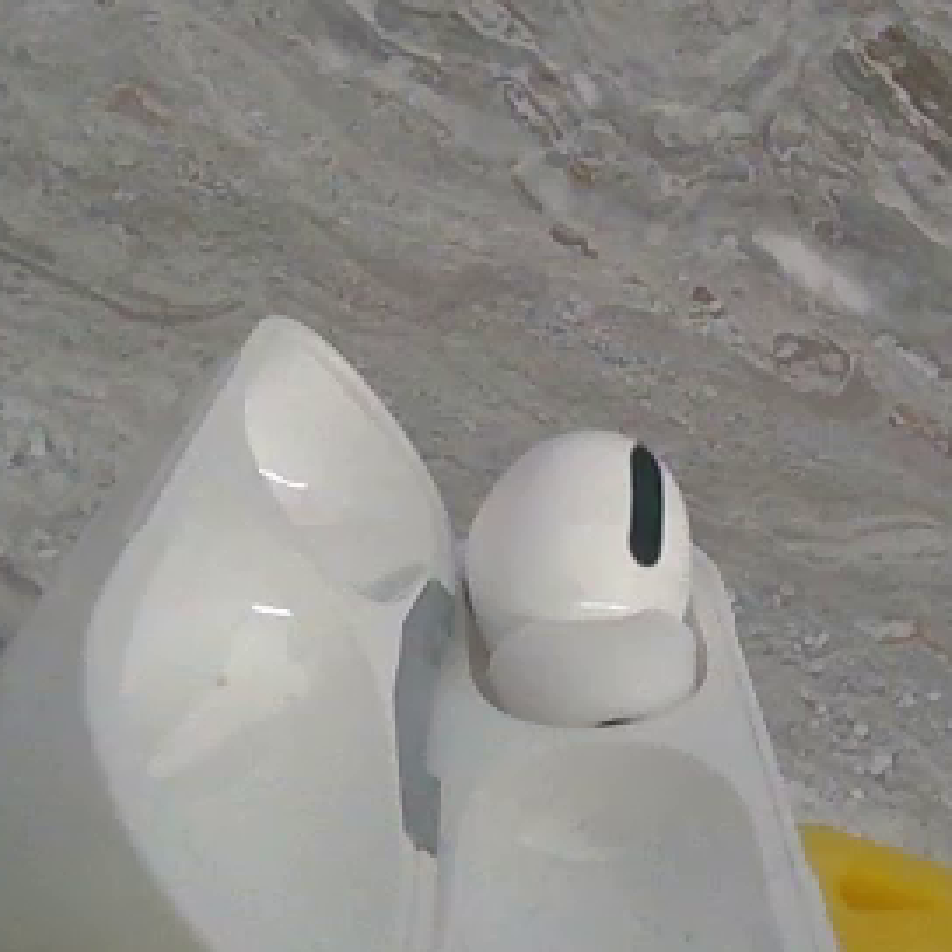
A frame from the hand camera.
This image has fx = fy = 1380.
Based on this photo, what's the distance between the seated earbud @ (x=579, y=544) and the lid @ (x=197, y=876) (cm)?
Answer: 3.3cm
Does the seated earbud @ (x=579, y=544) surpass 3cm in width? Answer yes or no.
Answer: No
